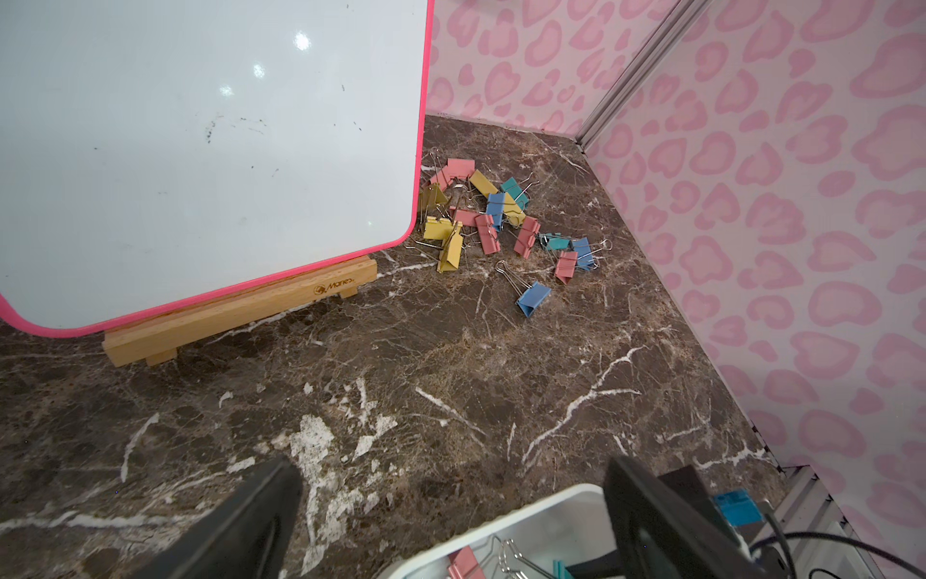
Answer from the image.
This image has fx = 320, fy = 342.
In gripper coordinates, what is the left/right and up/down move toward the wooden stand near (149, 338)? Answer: 19.9 centimetres to the left, then 3.6 centimetres down
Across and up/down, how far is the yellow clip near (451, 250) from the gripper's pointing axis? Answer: 0.1 centimetres to the left, then 5.4 centimetres down
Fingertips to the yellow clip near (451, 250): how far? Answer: Roughly 32.1 centimetres
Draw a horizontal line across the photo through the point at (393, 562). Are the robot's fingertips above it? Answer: Yes
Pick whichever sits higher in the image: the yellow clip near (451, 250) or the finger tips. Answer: The yellow clip near (451, 250)
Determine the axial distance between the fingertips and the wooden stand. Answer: Roughly 11.4 centimetres
